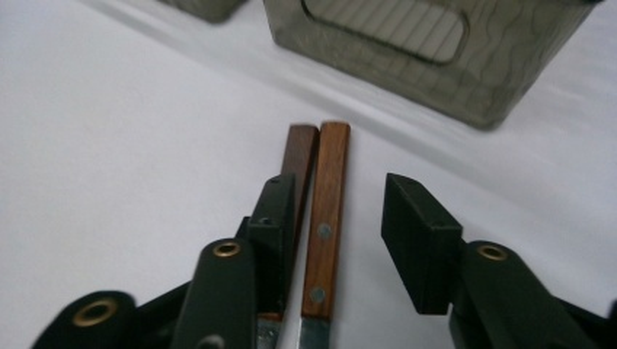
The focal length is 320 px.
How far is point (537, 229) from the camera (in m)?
0.141
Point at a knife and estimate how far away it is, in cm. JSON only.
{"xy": [328, 192], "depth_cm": 15.3}
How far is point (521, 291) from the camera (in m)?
0.057
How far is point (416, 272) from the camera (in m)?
0.079
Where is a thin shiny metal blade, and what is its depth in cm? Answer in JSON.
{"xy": [313, 327], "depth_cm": 12.8}
